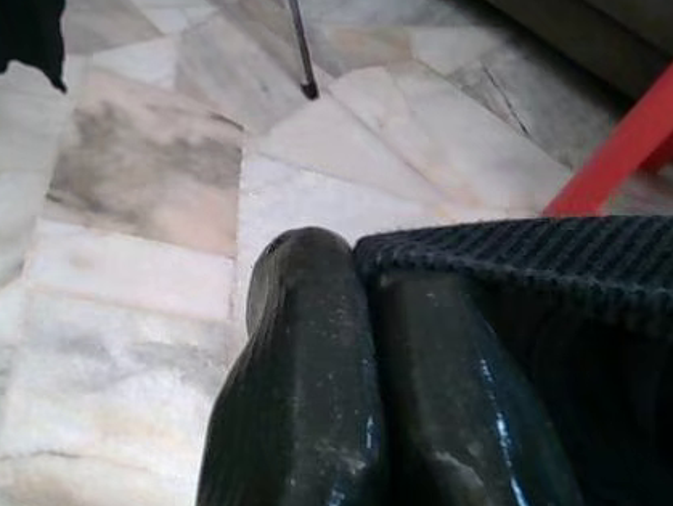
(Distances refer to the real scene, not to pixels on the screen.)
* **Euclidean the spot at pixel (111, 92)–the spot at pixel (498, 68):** 748 millimeters
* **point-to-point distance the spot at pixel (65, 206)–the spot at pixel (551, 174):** 817 millimeters
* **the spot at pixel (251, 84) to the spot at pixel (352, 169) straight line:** 251 millimeters
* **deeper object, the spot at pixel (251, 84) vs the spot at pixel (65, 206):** the spot at pixel (251, 84)
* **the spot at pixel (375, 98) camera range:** 1180 millimeters
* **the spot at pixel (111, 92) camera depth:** 1074 millimeters
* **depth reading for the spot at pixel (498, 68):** 1293 millimeters
